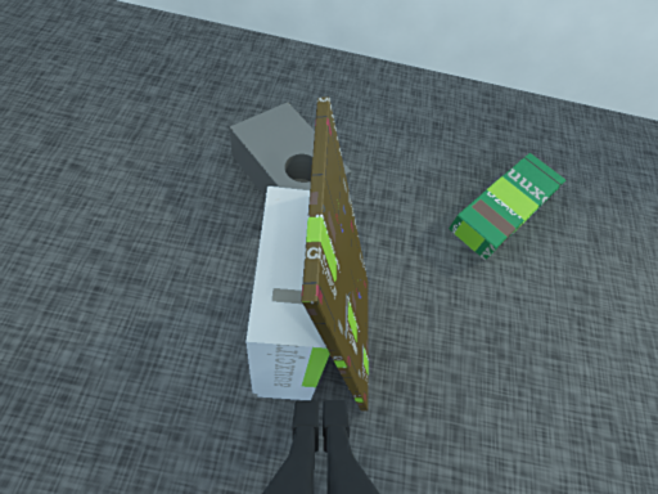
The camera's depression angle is 59 degrees.
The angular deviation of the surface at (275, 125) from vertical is 90 degrees.
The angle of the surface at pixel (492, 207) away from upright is 90 degrees.
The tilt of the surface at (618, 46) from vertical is 0 degrees.
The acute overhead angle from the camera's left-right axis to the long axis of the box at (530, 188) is 43 degrees.
